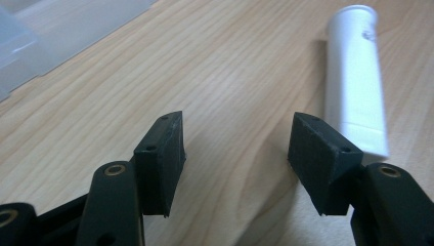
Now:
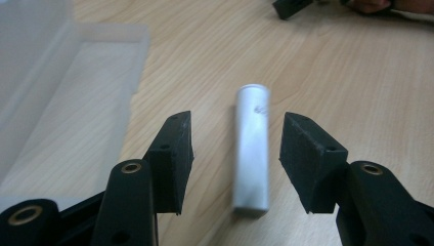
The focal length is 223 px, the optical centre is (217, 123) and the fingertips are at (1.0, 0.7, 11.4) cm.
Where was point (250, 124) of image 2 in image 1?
[356, 53]
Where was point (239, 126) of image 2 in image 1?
[338, 56]
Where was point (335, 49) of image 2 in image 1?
out of view
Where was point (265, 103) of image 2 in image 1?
[374, 29]
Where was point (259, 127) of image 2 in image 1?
[369, 57]
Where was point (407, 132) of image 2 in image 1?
out of view
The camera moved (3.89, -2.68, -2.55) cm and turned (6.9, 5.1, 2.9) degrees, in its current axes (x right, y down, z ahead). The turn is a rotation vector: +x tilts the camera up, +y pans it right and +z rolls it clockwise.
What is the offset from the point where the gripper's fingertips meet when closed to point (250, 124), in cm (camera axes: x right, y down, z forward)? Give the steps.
Same point in image 1: (356, 53)
Lens distortion: small
Without the rotation = (356, 53) rotated by (-6.9, -5.1, -2.9) degrees = (323, 78)
Disparity in x = 323 - 250 = 73 px
Pixels from centre = 323 - 217 = 106 px
Depth = (focal length * move right - pixels from centre * move ahead) / disparity = (223 * 3.89 - 106 * (-2.55)) / 73 = (867.47 - (-270.3)) / 73 = 1137.77 / 73 = 15.6 cm
Right of the camera = (x - centre x) * depth / focal length = (250 - 217) * 15.6 / 223 = 2.3 cm
Down from the camera = (y - centre y) * depth / focal length = (124 - 123) * 15.6 / 223 = 0.1 cm
Offset = (right, down, depth) - fingertips = (2.3, 0.1, 15.6) - (1.0, 0.7, 11.4) = (1.3, -0.6, 4.2) cm
Between the fingers? no
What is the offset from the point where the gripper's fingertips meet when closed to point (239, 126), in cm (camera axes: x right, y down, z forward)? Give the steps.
Same point in image 1: (338, 56)
Lens distortion: small
Without the rotation = (338, 56) rotated by (-6.9, -5.1, -2.9) degrees = (308, 81)
Disparity in x = 308 - 239 = 69 px
Pixels from centre = 308 - 217 = 91 px
Depth = (focal length * move right - pixels from centre * move ahead) / disparity = (223 * 3.89 - 91 * (-2.55)) / 69 = (867.47 - (-232.05)) / 69 = 1099.52 / 69 = 15.9 cm
Right of the camera = (x - centre x) * depth / focal length = (239 - 217) * 15.9 / 223 = 1.6 cm
Down from the camera = (y - centre y) * depth / focal length = (126 - 123) * 15.9 / 223 = 0.2 cm
Offset = (right, down, depth) - fingertips = (1.6, 0.2, 15.9) - (1.0, 0.7, 11.4) = (0.6, -0.5, 4.5) cm
Between the fingers? no
